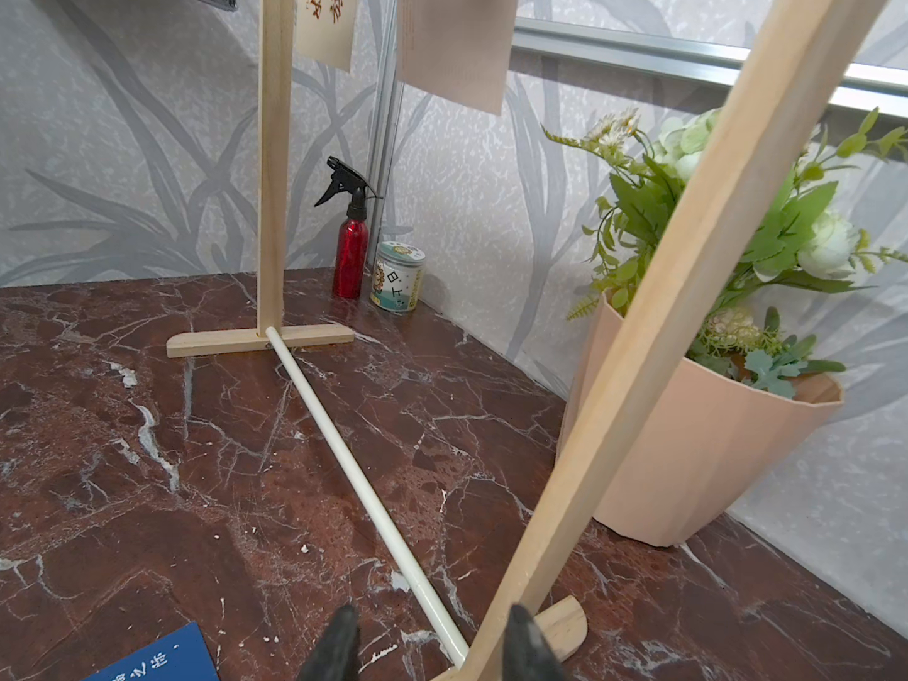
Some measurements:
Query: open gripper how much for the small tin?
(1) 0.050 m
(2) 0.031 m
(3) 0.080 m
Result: 3
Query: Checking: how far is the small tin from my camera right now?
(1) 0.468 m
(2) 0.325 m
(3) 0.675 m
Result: 3
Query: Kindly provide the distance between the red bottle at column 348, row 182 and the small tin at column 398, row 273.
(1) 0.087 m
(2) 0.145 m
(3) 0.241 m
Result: 2
